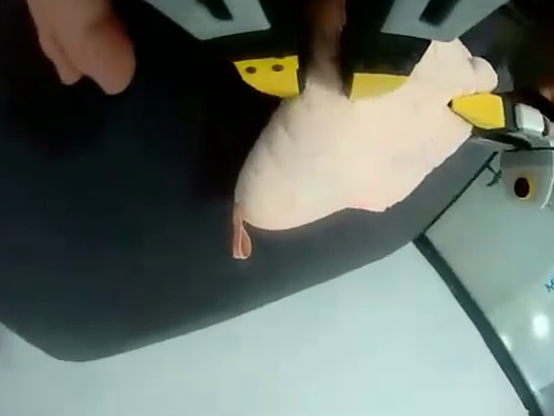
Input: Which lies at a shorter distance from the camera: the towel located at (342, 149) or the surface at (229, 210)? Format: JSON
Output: {"estimate": "towel located at (342, 149)"}
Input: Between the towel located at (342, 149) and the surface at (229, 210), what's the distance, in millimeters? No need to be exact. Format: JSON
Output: {"estimate_mm": 144}
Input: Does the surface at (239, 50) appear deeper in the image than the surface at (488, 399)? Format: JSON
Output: {"estimate": false}
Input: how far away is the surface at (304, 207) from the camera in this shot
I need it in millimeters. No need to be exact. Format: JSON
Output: {"estimate_mm": 145}
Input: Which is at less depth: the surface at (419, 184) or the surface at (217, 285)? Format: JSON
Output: {"estimate": "surface at (217, 285)"}
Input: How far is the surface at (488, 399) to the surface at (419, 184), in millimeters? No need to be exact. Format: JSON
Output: {"estimate_mm": 884}
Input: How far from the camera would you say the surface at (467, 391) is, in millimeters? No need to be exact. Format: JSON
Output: {"estimate_mm": 509}
